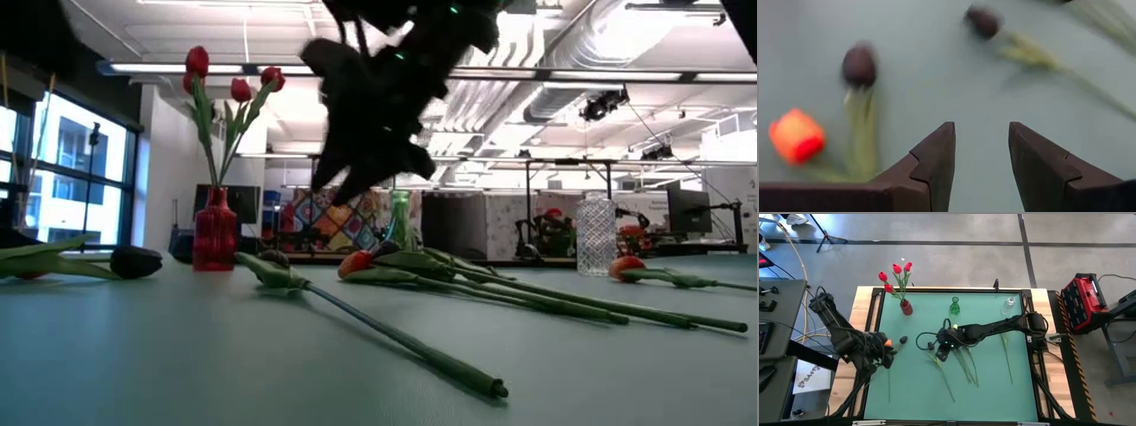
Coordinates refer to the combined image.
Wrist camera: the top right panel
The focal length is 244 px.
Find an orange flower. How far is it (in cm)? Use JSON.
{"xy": [796, 135], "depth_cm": 20.6}
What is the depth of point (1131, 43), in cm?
39.5
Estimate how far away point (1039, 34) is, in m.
0.35
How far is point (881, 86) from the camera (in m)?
0.27
